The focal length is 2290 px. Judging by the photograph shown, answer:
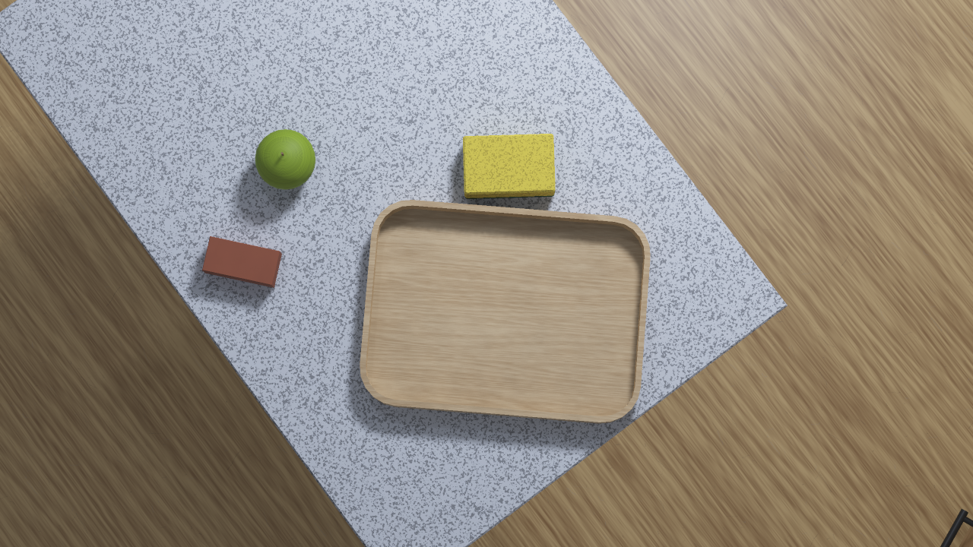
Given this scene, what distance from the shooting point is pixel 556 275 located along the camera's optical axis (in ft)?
8.215

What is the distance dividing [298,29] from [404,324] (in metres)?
0.349

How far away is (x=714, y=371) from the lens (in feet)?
10.588

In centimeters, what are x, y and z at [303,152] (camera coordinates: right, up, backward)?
(-19.7, 13.1, -246.9)

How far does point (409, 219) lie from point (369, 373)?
17.5 centimetres

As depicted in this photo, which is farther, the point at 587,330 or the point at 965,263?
the point at 965,263

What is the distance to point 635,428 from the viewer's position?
3.218m

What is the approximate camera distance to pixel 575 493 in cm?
320.8

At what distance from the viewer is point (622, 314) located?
2499 millimetres

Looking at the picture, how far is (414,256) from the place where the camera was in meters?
2.507

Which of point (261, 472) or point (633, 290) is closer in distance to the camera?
point (633, 290)

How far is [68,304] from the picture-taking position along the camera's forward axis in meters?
3.240

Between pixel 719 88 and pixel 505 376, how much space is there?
92.3 centimetres

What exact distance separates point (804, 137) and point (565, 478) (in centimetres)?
59.4

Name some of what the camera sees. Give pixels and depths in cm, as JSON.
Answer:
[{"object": "sponge", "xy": [508, 165], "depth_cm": 248.4}]

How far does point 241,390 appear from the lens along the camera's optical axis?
126.99 inches

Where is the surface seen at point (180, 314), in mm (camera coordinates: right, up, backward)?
(-432, -57, -3238)
